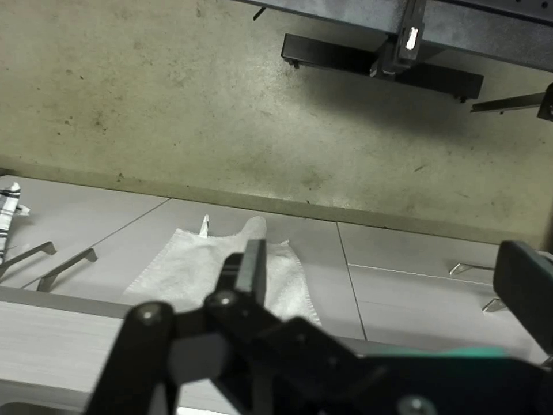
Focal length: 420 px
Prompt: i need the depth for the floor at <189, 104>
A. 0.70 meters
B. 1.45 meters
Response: B

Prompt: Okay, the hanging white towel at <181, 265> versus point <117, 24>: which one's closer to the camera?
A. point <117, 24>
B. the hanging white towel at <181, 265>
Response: B

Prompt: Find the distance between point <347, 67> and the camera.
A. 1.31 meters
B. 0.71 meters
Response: A

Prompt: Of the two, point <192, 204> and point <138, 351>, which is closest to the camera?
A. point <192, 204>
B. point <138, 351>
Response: B

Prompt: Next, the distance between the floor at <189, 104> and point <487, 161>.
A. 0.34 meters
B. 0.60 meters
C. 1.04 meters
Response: C

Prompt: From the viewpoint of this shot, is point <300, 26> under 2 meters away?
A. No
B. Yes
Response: B

